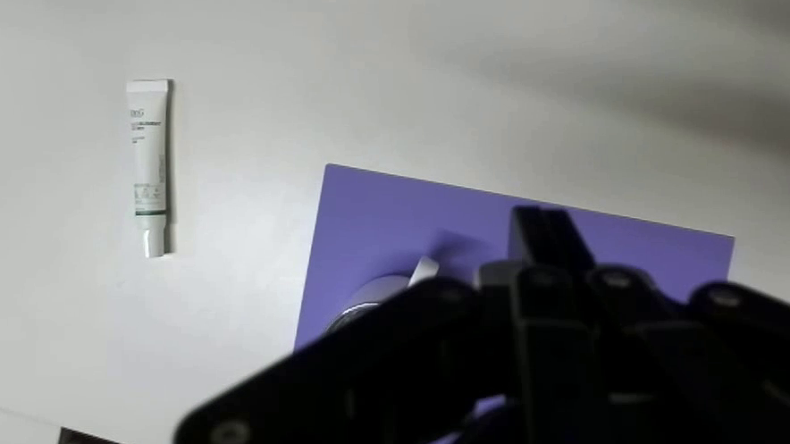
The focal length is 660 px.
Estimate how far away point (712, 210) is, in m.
0.505
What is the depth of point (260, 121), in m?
0.528
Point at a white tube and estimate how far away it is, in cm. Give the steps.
Pixel: (146, 89)
Endpoints: (147, 80), (147, 256)
Apparent size = 256 − 80 = 176 px
Physical size ≈ 14.2 cm
Distance = focal length × physical size ÷ apparent size = 660 × 14.2 ÷ 176 = 53.2 cm
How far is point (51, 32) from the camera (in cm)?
53.8
